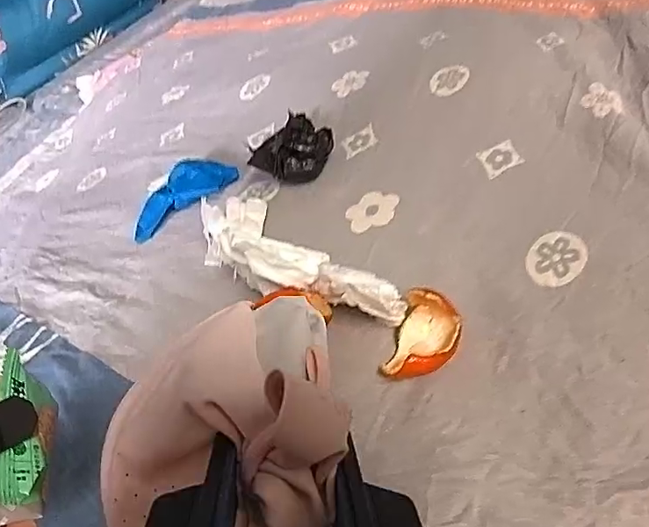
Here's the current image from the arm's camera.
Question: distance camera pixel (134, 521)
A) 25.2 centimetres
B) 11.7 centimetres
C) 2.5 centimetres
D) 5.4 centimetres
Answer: B)

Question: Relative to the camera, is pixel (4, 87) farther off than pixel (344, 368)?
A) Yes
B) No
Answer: A)

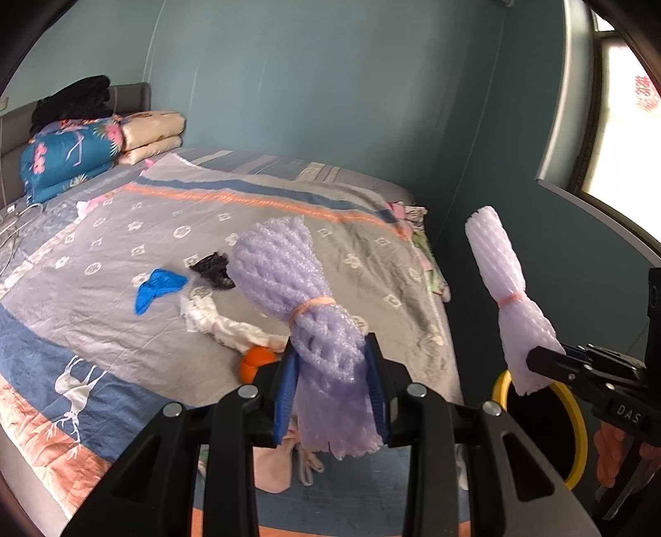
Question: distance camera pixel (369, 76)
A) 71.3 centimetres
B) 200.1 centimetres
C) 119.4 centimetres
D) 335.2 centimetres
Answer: C)

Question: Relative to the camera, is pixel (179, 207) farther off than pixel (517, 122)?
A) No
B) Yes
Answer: A)

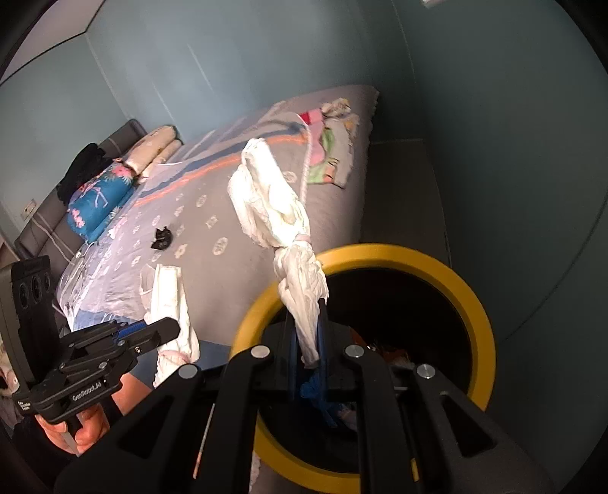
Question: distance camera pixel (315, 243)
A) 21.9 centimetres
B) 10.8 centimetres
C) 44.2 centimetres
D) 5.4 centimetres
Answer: C)

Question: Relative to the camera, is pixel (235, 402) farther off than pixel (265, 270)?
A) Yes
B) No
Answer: B)

